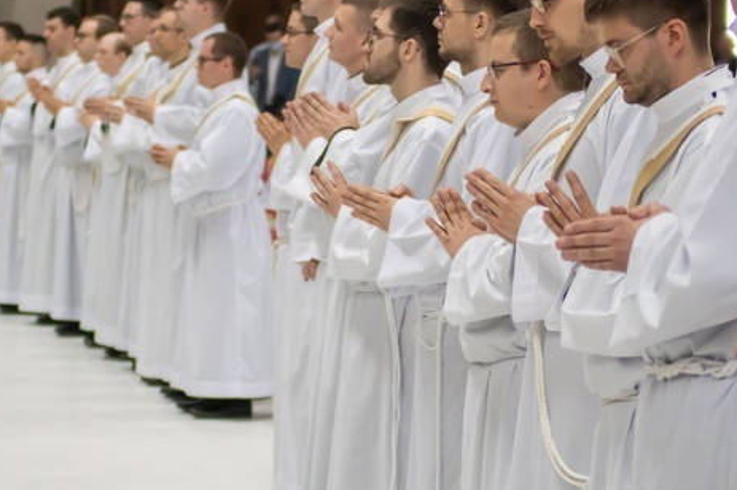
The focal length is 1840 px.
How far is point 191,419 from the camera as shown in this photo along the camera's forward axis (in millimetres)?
9810

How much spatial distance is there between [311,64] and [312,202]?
1647 millimetres

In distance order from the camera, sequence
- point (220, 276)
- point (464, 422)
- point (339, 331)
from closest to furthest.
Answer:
point (464, 422), point (339, 331), point (220, 276)

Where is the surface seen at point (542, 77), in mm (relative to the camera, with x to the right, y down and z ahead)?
(438, -424, 4627)

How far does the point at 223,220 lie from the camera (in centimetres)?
1006

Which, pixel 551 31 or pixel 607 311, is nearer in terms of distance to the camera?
pixel 607 311

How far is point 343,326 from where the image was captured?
6007 mm

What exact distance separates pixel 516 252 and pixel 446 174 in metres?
1.18

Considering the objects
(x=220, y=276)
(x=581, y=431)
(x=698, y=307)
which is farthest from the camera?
(x=220, y=276)

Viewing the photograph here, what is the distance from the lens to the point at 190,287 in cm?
1012

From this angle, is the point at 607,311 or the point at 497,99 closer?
the point at 607,311

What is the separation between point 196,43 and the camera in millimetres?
10737

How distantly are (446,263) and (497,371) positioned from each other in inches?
23.7

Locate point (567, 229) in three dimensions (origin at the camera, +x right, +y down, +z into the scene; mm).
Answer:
(394, -30, 3631)

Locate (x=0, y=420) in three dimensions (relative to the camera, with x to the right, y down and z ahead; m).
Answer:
(-1.91, 0.91, 9.60)

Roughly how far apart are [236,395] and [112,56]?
352cm

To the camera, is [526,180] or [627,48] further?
[526,180]

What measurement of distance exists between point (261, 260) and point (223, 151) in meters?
0.69

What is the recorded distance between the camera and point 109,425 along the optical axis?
376 inches

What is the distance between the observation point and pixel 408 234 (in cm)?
521

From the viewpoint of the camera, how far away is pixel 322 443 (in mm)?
6049

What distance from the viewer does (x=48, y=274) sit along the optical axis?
13.1 meters

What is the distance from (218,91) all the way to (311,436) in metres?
3.97
